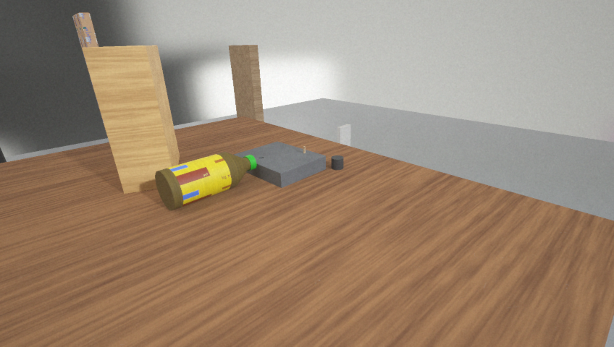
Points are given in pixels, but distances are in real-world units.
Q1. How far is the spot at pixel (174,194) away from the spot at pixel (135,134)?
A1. 15.6 cm.

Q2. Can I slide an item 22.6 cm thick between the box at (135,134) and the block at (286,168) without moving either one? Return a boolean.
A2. False

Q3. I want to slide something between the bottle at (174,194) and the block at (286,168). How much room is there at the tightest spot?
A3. 0.6 cm.

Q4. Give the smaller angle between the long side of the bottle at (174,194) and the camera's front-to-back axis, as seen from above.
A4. 46 deg.

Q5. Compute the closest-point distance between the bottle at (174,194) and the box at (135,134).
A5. 4.8 cm.

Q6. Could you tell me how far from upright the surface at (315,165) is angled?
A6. 0 deg.

